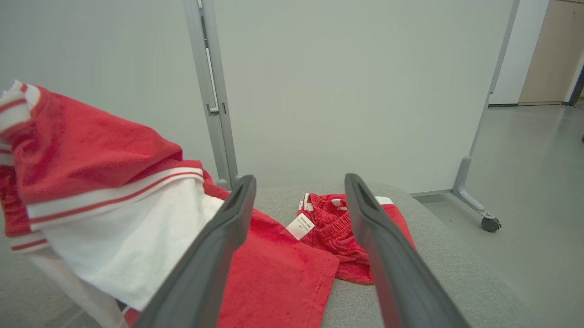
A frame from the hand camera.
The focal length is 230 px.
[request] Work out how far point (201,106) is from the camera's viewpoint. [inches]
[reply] 26.8 in
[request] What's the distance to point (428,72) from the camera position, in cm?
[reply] 73.8 cm
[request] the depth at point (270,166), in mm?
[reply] 807 mm
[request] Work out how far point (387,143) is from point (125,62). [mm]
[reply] 868 mm
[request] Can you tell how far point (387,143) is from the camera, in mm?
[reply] 828 mm
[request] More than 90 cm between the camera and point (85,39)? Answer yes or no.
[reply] no
